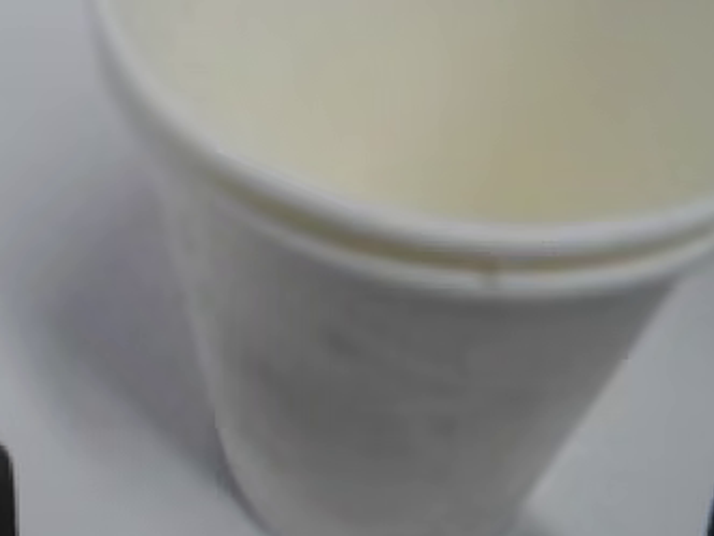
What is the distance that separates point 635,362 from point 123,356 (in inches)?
3.18

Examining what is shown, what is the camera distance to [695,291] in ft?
0.594

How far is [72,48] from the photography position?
0.211m

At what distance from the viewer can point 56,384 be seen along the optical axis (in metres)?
0.160

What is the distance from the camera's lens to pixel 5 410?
156 millimetres

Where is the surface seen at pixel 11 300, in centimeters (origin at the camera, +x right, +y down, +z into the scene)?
(-5.5, 0.5, 16.9)

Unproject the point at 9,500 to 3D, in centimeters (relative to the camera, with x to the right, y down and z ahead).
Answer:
(-3.8, 2.5, 11.7)

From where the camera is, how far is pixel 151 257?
177mm

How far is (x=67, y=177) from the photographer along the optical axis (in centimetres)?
18.8

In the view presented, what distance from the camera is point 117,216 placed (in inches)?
7.20

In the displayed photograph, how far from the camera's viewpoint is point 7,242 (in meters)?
0.177

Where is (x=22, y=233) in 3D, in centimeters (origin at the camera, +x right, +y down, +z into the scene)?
(-5.6, -0.6, 17.8)

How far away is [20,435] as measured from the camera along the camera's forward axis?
6.06 inches

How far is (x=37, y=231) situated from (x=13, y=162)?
0.059 ft
